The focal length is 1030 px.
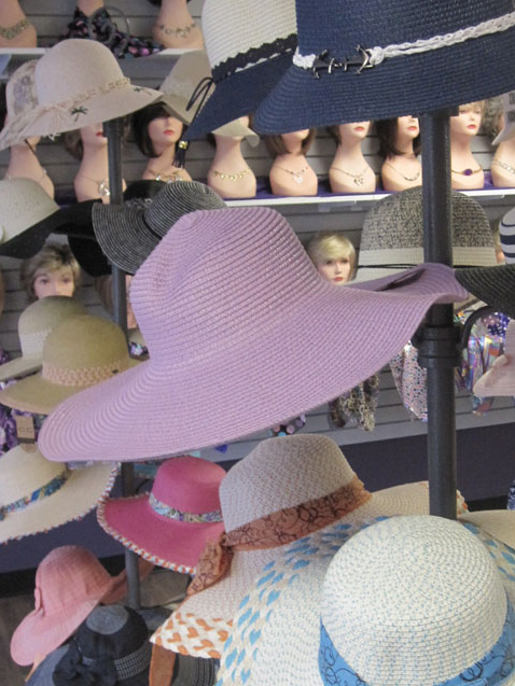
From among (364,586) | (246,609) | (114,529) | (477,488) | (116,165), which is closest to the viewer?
(364,586)

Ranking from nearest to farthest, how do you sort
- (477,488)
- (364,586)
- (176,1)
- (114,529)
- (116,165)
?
(364,586)
(114,529)
(116,165)
(176,1)
(477,488)

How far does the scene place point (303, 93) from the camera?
3.61 feet

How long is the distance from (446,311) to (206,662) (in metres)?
1.24

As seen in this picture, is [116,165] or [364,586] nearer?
[364,586]

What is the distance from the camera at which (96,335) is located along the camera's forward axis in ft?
7.43

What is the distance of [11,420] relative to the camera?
3937 millimetres

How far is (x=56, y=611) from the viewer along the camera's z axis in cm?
223

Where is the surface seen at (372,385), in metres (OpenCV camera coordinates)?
(0.45, 0.17, 4.03)

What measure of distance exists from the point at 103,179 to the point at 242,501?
2.82 metres

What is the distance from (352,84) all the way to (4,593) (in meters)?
3.79

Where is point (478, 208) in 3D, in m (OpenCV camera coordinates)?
(0.41, -0.25, 1.88)

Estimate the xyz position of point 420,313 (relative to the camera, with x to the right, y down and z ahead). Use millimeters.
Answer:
(165, -29, 1036)

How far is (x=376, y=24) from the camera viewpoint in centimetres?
104

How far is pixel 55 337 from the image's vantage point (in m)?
2.27

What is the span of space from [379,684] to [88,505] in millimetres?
1401

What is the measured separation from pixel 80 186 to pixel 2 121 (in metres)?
0.36

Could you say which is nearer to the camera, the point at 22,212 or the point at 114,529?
the point at 114,529

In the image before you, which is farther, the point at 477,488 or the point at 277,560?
the point at 477,488

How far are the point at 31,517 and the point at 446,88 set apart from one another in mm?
1610

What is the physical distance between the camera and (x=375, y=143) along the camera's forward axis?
15.4 ft

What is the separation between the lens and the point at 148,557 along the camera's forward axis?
195 cm

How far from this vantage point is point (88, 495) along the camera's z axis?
2268mm
